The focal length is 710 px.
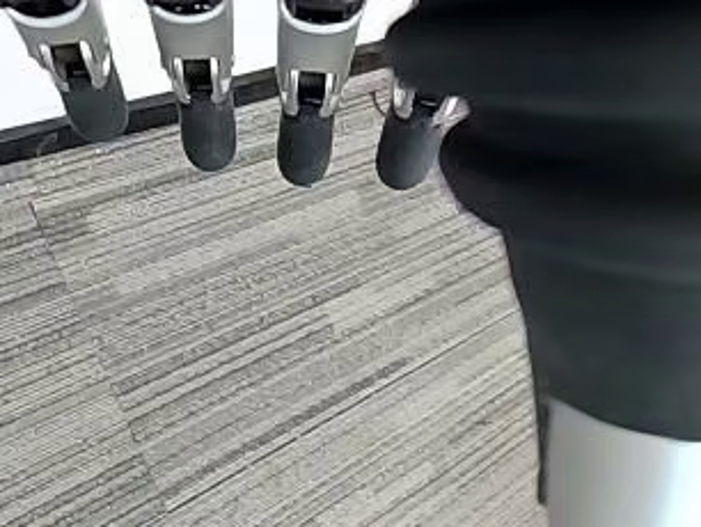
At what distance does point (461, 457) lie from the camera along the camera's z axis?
843 millimetres

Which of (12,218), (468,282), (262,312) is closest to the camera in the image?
(12,218)

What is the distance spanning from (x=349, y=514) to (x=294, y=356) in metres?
0.175

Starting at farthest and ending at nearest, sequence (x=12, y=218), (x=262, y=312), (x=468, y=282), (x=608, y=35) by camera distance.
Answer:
(x=468, y=282) > (x=262, y=312) > (x=12, y=218) > (x=608, y=35)

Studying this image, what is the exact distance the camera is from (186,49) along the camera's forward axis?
15.7 centimetres

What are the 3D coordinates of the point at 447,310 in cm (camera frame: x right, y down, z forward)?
(11.2, 5.7, 87.3)

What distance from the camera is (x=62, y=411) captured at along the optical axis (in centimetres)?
57.9

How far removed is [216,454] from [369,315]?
24.0 centimetres

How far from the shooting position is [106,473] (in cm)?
59.0

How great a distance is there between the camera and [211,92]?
0.571ft

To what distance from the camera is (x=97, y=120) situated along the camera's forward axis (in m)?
0.167

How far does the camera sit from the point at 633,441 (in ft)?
0.215

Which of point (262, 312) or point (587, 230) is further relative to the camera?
point (262, 312)

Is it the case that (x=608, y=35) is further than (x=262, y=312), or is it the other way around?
(x=262, y=312)

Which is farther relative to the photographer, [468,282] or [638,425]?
[468,282]

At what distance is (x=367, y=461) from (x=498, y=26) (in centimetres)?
73.8

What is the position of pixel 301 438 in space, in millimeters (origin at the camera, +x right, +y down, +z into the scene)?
(-50, 178, 716)

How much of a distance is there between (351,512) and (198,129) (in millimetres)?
627

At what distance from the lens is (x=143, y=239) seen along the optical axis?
0.659 m

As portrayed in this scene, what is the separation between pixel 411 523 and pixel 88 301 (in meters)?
0.424

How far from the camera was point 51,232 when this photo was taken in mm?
607

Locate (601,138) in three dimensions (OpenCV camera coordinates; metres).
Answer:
(0.018, -0.009, 0.057)

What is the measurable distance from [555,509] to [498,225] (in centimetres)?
3.2
